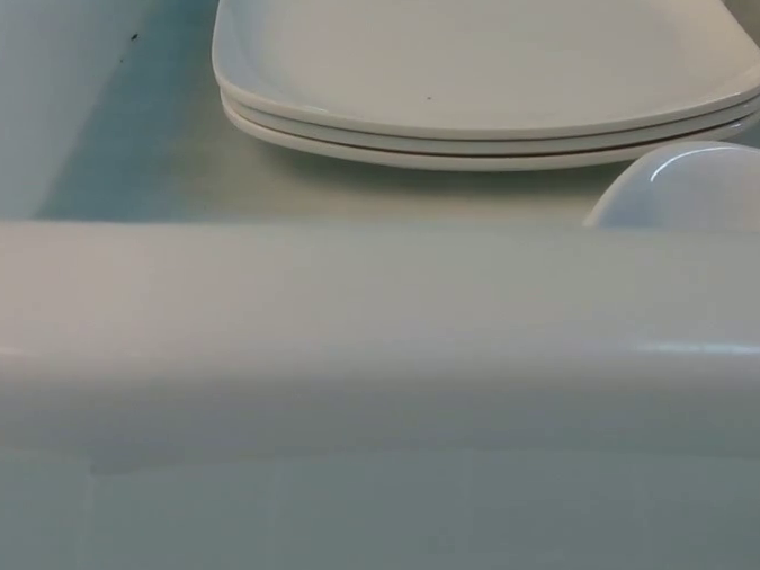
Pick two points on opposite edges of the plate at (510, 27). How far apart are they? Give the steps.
Real span ≈ 23.9 cm
Edges: (216, 23), (739, 25)
Apparent span = √((739 − 216)² + (25 − 23)²) = 523 px
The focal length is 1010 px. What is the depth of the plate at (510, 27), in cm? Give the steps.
Depth = focal length × real span ÷ apparent span = 1010 × 23.9 ÷ 523 = 46.2 cm
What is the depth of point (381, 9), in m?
0.499
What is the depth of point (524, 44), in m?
0.478
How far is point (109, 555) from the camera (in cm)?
14.6
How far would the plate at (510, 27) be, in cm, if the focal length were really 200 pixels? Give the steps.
Depth = focal length × real span ÷ apparent span = 200 × 23.9 ÷ 523 = 9.1 cm
